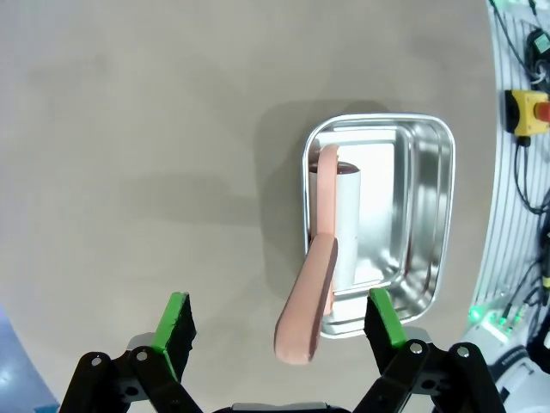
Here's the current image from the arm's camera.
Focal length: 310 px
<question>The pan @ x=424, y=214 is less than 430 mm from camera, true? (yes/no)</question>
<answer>Yes.</answer>
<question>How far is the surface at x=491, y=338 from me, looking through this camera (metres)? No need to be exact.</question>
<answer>Approx. 0.50 m.</answer>
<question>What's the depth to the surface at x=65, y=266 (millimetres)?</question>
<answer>Approx. 255 mm.</answer>
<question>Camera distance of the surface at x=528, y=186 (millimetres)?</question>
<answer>Approx. 483 mm.</answer>
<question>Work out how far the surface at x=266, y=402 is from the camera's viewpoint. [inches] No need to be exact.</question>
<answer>Approx. 14 in.</answer>
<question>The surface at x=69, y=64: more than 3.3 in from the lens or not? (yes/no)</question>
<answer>Yes.</answer>
